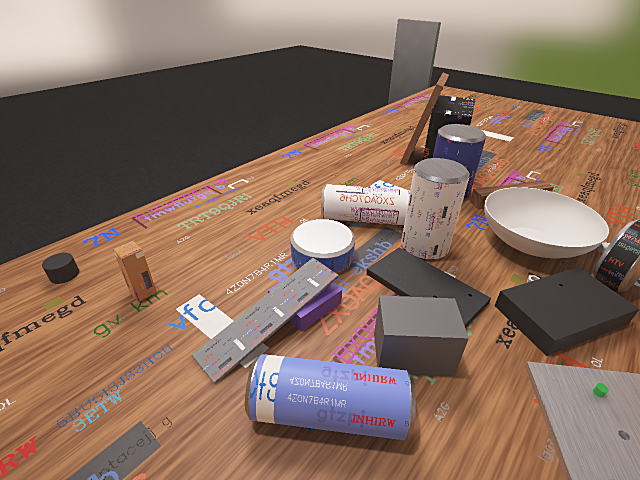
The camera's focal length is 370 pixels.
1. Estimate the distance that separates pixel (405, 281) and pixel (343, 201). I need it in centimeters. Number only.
16
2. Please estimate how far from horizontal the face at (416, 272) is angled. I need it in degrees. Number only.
0
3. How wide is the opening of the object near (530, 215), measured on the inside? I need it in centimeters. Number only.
15
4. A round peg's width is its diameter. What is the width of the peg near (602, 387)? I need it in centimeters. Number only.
1
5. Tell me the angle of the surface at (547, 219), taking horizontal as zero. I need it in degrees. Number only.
38
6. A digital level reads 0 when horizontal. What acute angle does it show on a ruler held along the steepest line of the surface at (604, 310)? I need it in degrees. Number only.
0
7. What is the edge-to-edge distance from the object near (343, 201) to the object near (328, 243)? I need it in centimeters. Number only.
3
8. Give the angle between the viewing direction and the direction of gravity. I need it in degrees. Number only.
54
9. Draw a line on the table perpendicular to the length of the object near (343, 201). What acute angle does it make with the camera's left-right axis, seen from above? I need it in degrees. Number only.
83
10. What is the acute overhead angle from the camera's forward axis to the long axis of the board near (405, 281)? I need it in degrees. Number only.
44
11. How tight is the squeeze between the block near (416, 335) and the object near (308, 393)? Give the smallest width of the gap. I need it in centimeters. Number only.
2
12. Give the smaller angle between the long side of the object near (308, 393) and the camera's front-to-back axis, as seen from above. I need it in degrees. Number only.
83
